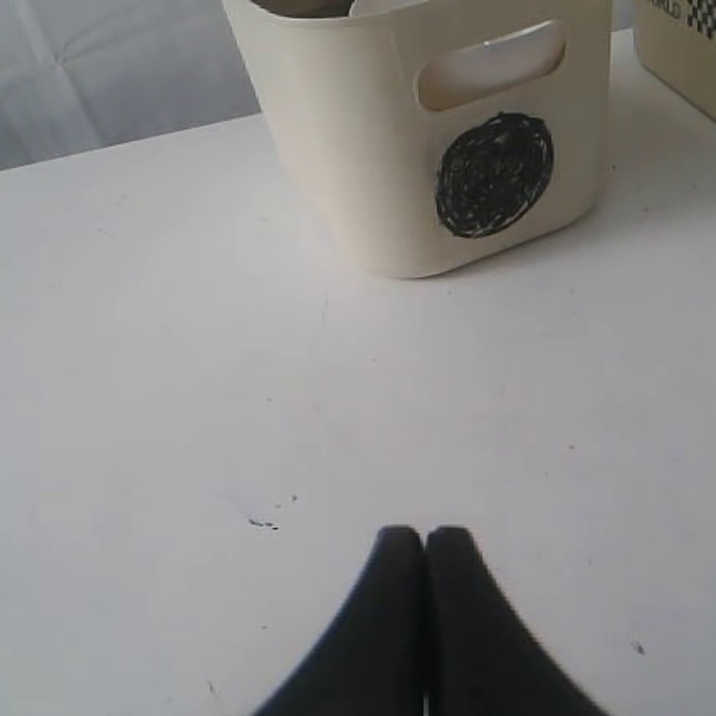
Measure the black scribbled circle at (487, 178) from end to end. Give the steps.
Real size ≈ 6.8 cm
Opposite edges: (437, 206), (552, 144)
Size in the image = √((552 − 437)² + (206 − 144)²) = 131 px
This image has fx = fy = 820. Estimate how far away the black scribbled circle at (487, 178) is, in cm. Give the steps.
Distance = focal length × real size / size in the image = 820 × 6.8 / 131 = 42.6 cm
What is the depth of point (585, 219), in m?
0.475
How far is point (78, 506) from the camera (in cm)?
35.5
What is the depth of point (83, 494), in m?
0.360
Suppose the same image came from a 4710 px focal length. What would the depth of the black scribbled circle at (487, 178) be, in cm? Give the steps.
Distance = focal length × real size / size in the image = 4710 × 6.8 / 131 = 244.5 cm
